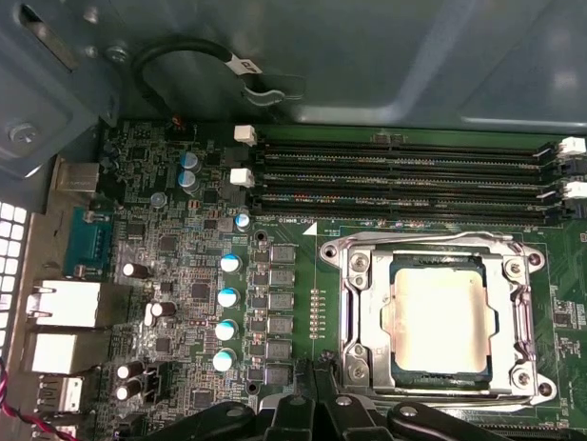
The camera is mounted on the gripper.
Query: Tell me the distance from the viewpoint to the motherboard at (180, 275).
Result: I'd say 17.3 centimetres.
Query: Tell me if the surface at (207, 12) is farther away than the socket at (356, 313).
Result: Nope.
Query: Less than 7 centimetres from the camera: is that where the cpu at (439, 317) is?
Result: Nope.
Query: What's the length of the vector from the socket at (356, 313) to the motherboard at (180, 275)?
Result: Straight line: 8.2 centimetres.
